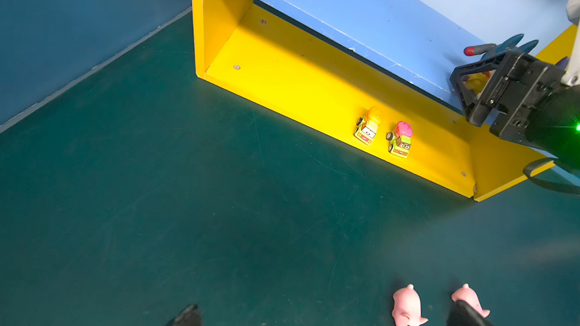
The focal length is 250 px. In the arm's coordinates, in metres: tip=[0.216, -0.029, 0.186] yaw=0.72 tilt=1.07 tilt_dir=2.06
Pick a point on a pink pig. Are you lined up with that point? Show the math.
Pink pig: pixel (406, 300)
Spot straight below the gripper: (252, 320)
Offset right in the image ≈ 0.167 m
Offset up in the image ≈ 0.019 m
Image right, in the arm's axes = (cos(yaw), sin(yaw)) = (cos(0.72), sin(0.72)) = (0.752, 0.659)
Image up, in the arm's axes = (-sin(yaw), cos(yaw)) = (-0.659, 0.752)
Move = offset right × image right + offset up × image up = 0.167 × (0.752, 0.659) + 0.019 × (-0.659, 0.752) = (0.113, 0.124) m
Target = tip + move = (0.216, -0.029) + (0.113, 0.124) = (0.329, 0.095) m
Length of the move = √(0.113² + 0.124²) = 0.168 m
Lined up (within 0.02 m)? 0.168 ≥ 0.02, so no
